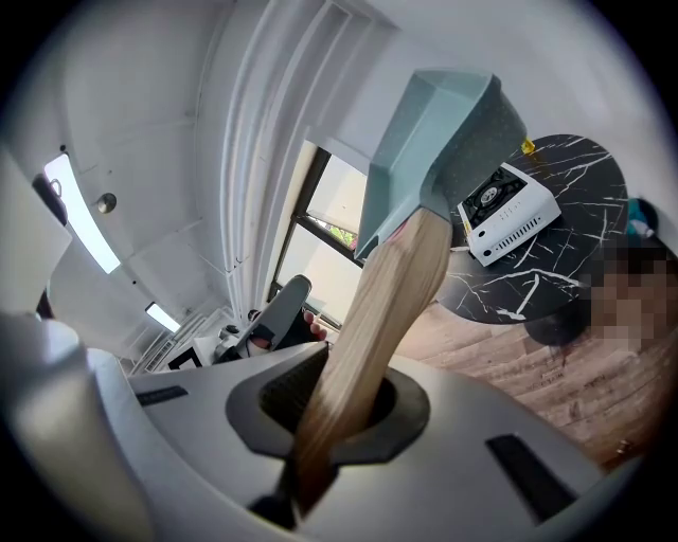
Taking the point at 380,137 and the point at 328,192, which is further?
the point at 328,192

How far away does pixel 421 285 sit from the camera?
0.065m

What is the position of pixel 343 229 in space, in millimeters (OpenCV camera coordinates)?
(78, -472, 1943)

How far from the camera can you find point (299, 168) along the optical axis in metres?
1.266

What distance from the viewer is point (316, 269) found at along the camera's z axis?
2.399m

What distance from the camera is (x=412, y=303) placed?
0.211ft

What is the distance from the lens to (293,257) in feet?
7.966

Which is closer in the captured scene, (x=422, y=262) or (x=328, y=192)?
(x=422, y=262)

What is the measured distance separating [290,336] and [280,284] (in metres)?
3.108

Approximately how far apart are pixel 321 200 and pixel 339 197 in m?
0.224

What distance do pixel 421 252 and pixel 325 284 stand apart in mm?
2497

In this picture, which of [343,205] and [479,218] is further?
[343,205]

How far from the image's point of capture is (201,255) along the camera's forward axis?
266.4 cm

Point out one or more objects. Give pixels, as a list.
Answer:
- handle (379, 306)
- pan (433, 132)
- stove (512, 211)

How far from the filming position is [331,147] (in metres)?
1.006

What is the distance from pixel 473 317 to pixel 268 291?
11.456 feet

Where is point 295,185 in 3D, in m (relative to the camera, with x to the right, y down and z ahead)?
(-0.405, -0.782, 1.414)

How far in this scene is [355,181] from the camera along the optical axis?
1.521m
